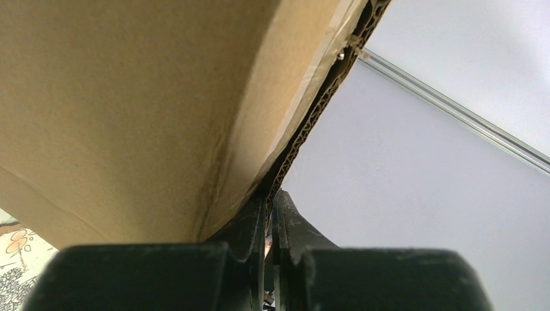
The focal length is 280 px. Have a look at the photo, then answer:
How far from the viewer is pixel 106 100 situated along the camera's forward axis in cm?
7.8

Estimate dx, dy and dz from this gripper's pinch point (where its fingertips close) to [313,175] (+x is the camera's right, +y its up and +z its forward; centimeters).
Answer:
(10.6, -3.0, 62.7)

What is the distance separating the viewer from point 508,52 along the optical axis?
55.1 centimetres

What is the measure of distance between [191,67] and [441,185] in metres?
0.853

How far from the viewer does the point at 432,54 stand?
0.669 meters

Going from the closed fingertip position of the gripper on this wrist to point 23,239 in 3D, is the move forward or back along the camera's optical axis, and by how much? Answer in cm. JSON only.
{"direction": "forward", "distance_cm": 4.5}

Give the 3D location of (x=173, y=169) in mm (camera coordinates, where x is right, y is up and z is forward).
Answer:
(-30, -3, 80)

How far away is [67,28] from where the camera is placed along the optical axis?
2.80 inches

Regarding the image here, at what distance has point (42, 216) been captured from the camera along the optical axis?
0.125m

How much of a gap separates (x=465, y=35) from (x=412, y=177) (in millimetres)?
367

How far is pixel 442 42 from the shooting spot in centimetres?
61.8

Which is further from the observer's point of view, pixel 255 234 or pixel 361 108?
pixel 361 108

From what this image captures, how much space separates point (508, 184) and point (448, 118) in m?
0.243

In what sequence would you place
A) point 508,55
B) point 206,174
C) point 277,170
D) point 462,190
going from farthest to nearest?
point 462,190 → point 508,55 → point 277,170 → point 206,174

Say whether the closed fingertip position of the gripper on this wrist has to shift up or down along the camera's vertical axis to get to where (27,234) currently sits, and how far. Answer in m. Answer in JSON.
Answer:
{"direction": "down", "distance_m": 0.035}

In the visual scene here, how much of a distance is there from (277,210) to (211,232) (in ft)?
0.093

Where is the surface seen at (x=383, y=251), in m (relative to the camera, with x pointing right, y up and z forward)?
(0.013, -0.011, 0.033)

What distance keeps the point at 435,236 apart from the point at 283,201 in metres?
0.789

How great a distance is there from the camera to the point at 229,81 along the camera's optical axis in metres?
0.064

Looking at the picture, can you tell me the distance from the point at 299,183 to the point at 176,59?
28.38 inches

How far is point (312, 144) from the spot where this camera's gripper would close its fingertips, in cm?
64.8

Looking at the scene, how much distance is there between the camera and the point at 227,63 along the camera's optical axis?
6.2 cm

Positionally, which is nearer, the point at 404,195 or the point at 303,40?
the point at 303,40

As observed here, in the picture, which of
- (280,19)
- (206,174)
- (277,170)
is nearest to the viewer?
(280,19)

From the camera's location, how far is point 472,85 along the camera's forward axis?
0.693 meters

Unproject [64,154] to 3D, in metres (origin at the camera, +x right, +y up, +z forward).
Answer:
(-0.074, 0.001, 0.096)

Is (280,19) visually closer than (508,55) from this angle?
Yes
